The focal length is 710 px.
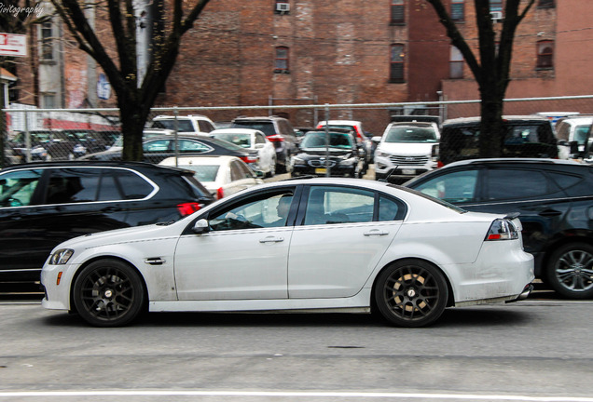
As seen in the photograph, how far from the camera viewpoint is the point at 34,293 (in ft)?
33.8

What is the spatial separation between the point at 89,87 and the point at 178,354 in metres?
34.3

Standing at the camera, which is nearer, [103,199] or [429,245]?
[429,245]

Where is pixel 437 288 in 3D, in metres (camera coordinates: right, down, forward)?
(1.40, 0.87, 7.09)

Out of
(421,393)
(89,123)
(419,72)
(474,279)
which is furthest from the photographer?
(419,72)

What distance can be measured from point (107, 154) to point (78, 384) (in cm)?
1068

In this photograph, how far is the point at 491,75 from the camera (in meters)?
12.2

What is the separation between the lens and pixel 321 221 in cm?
736

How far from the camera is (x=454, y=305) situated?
283 inches

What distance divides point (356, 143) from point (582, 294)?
475 inches

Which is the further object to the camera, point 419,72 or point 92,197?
point 419,72

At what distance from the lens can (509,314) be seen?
26.4 feet

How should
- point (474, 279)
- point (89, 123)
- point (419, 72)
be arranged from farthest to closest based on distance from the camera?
1. point (419, 72)
2. point (89, 123)
3. point (474, 279)

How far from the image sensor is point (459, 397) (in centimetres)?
503

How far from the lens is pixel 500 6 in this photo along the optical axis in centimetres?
3784

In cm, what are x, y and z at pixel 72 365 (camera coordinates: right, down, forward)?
(-193, 142, 616)

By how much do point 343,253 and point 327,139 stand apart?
7.17 m

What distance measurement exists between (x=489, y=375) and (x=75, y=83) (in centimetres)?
3535

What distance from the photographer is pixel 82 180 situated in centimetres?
978

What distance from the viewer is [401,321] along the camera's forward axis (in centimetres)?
720

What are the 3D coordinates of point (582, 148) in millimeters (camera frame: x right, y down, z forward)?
(5956, -1098, 14898)

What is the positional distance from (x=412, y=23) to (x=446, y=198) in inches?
1345

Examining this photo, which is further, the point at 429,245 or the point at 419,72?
the point at 419,72
